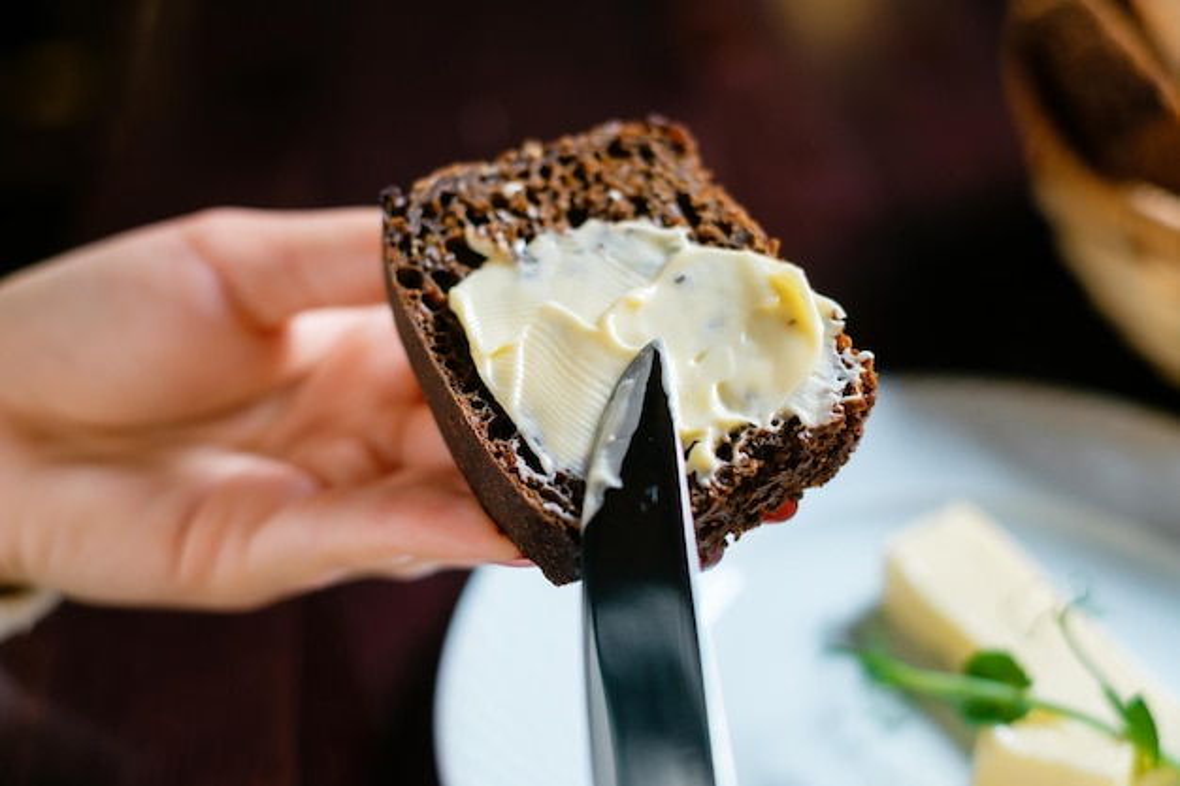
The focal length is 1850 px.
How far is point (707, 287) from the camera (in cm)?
32.0
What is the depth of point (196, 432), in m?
0.39
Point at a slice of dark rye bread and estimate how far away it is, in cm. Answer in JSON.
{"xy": [566, 204], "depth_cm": 34.0}
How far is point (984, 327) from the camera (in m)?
0.43
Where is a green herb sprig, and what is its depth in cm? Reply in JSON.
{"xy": [1015, 696], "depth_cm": 34.5}
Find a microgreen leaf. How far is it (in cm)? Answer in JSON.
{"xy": [998, 675], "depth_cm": 35.3}
